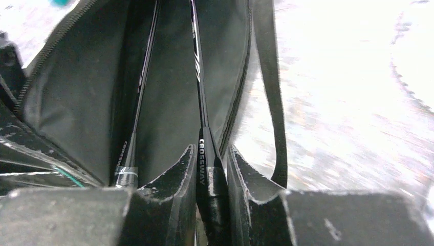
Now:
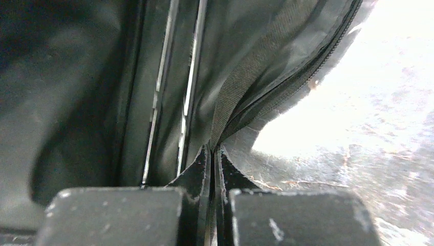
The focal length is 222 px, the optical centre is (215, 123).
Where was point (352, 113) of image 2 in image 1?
[314, 131]
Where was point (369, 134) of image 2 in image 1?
[321, 142]
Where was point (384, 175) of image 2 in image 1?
[325, 163]
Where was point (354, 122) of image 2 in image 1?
[315, 136]
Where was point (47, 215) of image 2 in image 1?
on the gripper
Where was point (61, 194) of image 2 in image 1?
on the gripper
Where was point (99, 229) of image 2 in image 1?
on the gripper
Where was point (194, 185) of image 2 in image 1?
on the gripper
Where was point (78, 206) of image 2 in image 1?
on the gripper
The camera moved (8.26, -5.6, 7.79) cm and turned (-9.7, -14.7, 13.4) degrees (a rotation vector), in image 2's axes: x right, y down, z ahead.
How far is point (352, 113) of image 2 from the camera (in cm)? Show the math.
Same point in image 1: (314, 131)
Lens distortion: small
Without the rotation = (314, 131) rotated by (9.7, 14.7, -13.4) degrees = (390, 56)
Shift in y = 56 - 113 = -57 px
Pixels from centre = 56 - 123 = -67 px
Depth = (focal length · move down - pixels from centre · move ahead) / shift = (222 · (-5.6) - (-67) · 7.79) / (-57) = (-1243.2 - (-521.93)) / (-57) = -721.27 / (-57) = 12.7 cm
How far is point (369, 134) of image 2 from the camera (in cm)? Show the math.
Same point in image 1: (321, 142)
Lens distortion: small
Without the rotation = (321, 142) rotated by (9.7, 14.7, -13.4) degrees = (401, 67)
Shift in y = 67 - 134 = -67 px
Pixels from centre = 67 - 123 = -56 px
Depth = (focal length · move down - pixels from centre · move ahead) / shift = (222 · (-5.6) - (-56) · 7.79) / (-67) = (-1243.2 - (-436.24)) / (-67) = -806.96 / (-67) = 12.0 cm
